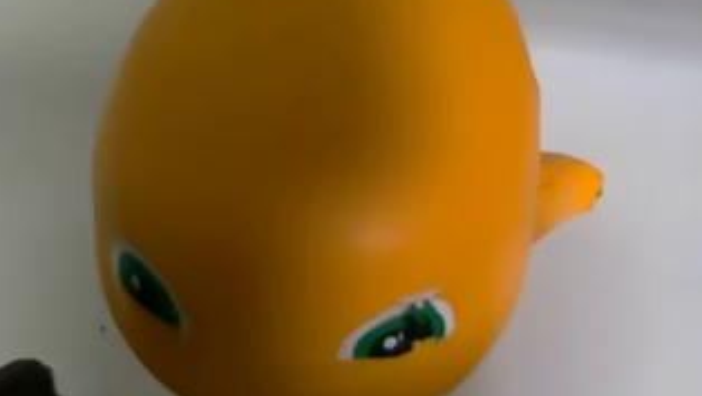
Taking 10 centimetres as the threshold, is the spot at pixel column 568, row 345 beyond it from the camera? Yes.
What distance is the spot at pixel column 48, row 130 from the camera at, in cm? 22.2 centimetres.
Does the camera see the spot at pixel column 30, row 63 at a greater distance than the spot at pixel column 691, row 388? Yes.
